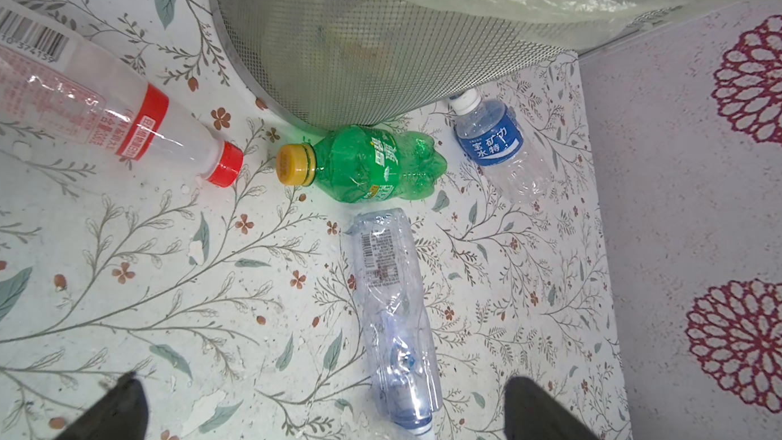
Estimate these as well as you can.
Operator: Suppose an object were set at the exact midpoint of the blue-labelled bottle at pixel <493, 142> and the green bottle at pixel <373, 166>. Would it show up left of the blue-labelled bottle at pixel <493, 142> in the image?
Robot: yes
Operator: In the camera image, which way should you move to go from the red-capped bottle at pixel <13, 75> toward the blue-labelled bottle at pixel <493, 142>, right or left?
Robot: right
Operator: If a card slides sideways across the lens and the green bottle at pixel <373, 166> is still visible after the red-capped bottle at pixel <13, 75> is hidden, which side did the card come from, left or right?
Robot: left
Operator: Is the sign of range_to(the blue-labelled bottle at pixel <493, 142>) minus range_to(the red-capped bottle at pixel <13, 75>) negative or positive?
Robot: positive
Operator: Taking image rows numbered from the bottom, is the row of the green bottle at pixel <373, 166> minus the row of the red-capped bottle at pixel <13, 75> negative or positive?
Robot: negative
Operator: If the red-capped bottle at pixel <13, 75> and the green bottle at pixel <373, 166> swapped places, would the red-capped bottle at pixel <13, 75> end up farther from the camera than it is now?
Robot: yes
